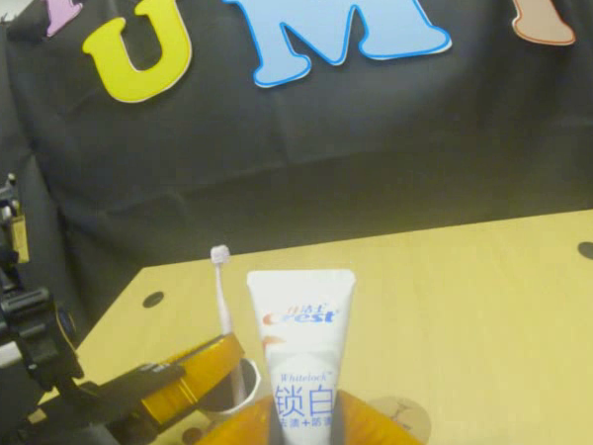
the depth at the spot at pixel (x=277, y=330) in mm? Answer in JSON.
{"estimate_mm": 109}

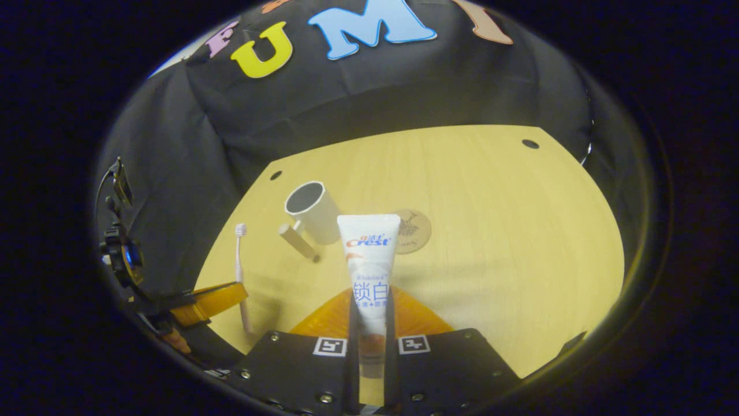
the depth at the spot at pixel (x=238, y=185) in mm? Answer in JSON.
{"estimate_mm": 886}

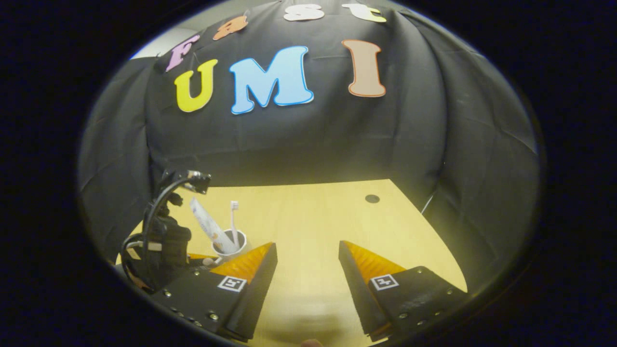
the depth at the spot at pixel (x=188, y=127) in mm? Answer in JSON.
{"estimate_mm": 585}

